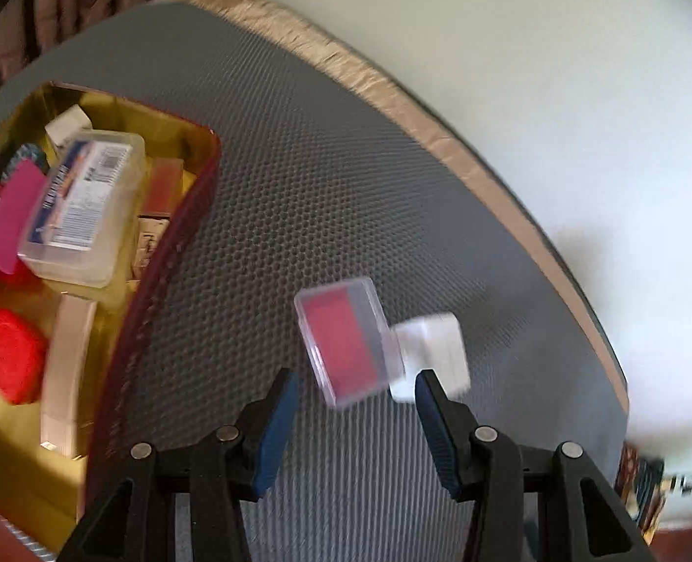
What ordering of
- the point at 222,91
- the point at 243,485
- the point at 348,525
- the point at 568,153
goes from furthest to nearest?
the point at 568,153, the point at 222,91, the point at 348,525, the point at 243,485

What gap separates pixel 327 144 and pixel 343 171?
0.031 m

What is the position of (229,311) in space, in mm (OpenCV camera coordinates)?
(-69, 17, 168)

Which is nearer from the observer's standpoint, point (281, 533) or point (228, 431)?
point (228, 431)

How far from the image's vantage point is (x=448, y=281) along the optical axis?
0.818 feet

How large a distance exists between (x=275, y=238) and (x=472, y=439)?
165mm

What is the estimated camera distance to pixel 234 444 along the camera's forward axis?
0.068 m

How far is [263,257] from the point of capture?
0.188m

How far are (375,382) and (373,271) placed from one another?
8.2 centimetres

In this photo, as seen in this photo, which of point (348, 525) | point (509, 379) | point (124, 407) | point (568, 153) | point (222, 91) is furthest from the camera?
point (568, 153)

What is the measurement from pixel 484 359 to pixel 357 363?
0.141 metres

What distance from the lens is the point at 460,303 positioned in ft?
0.816

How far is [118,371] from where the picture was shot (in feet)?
0.317

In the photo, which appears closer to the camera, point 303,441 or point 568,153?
point 303,441

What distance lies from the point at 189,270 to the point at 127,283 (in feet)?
0.138

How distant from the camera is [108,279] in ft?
0.395

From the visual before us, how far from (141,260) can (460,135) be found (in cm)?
39.4

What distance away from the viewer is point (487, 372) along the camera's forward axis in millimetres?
240

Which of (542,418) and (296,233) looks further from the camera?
(542,418)

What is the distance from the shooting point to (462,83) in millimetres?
299

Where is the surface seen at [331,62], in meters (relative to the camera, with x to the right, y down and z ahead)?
(-0.019, -0.253, 0.281)

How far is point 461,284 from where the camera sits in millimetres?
255

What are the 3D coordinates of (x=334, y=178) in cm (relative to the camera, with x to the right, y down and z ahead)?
(-0.9, -8.2, 23.1)
